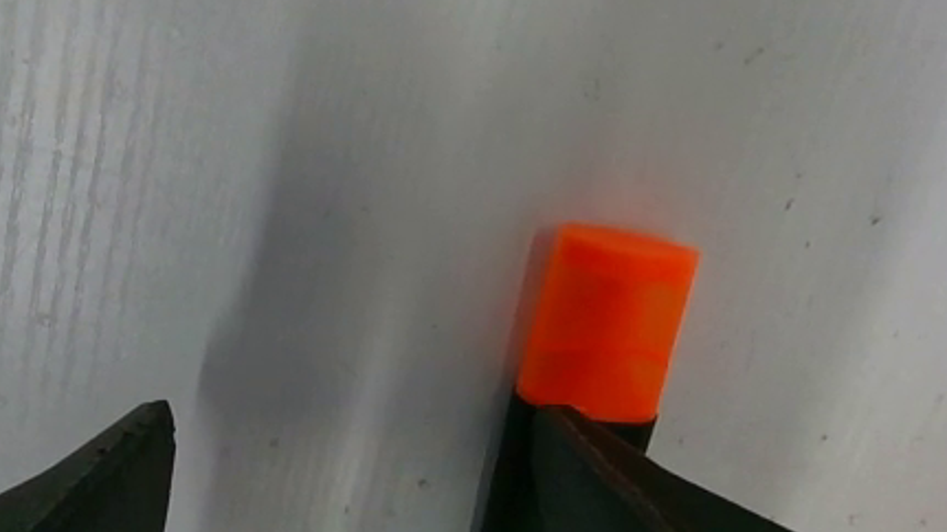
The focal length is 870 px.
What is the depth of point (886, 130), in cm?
15.4
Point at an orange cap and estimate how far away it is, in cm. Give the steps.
Position in the image: (607, 315)
Endpoints: (536, 305), (674, 342)
Size in pixels = sqrt((674 - 536)**2 + (342 - 305)**2) = 143 px
Physical size ~ 2.5 cm
Distance from the camera = focal length * physical size / size in pixels = 870 * 2.5 / 143 = 15.2 cm
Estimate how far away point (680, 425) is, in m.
0.17
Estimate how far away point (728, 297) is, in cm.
16.2
